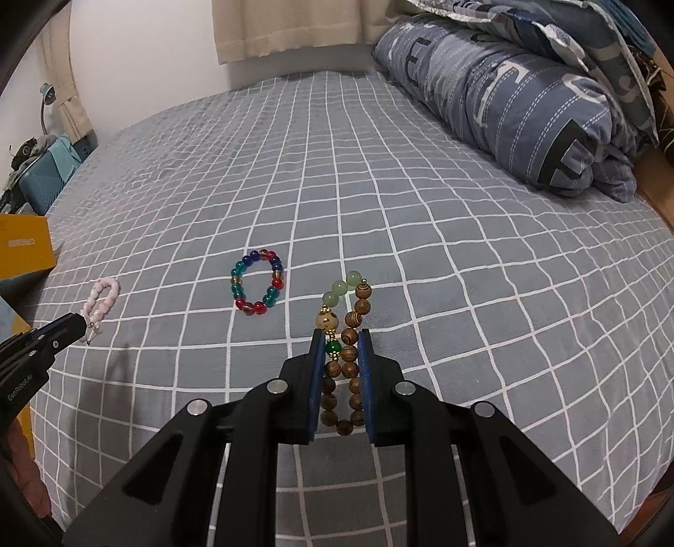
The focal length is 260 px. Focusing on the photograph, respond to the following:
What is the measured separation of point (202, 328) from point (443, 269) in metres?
0.218

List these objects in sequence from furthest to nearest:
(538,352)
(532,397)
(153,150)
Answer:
(153,150), (538,352), (532,397)

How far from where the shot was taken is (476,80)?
0.321 m

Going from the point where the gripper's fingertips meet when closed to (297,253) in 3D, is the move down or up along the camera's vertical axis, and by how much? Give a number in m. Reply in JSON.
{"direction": "up", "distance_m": 0.056}

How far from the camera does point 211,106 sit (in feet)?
2.378

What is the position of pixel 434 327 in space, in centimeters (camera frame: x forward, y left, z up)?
(18.8, -6.9, -4.1)

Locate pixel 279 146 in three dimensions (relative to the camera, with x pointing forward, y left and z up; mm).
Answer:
(469, 131, 257)

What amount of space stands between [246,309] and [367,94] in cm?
76.0

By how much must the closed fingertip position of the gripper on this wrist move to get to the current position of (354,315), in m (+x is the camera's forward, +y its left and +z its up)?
(-0.009, -0.004, 0.017)

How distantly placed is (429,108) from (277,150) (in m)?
0.421

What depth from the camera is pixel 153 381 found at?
0.162m

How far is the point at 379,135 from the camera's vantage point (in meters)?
0.476

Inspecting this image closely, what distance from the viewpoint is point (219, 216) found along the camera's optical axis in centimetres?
31.0

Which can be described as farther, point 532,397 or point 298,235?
point 298,235

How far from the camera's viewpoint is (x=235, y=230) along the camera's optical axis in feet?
0.930

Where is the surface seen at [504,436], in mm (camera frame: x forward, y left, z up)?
(48, -41, -42)

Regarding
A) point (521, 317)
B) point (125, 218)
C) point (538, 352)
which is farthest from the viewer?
point (125, 218)

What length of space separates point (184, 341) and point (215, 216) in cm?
18.8

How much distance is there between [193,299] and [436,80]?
60.9 centimetres

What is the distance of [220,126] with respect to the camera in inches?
24.24

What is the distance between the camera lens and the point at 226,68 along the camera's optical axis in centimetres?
71.9

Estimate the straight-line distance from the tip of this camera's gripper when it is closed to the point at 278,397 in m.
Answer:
0.065

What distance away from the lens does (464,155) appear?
16.27 inches

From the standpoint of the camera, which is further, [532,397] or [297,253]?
[297,253]

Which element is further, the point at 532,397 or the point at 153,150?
the point at 153,150

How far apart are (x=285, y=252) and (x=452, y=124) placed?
0.472 metres

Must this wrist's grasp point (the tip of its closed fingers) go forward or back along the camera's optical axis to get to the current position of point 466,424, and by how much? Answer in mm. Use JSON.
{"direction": "back", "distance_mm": 69}
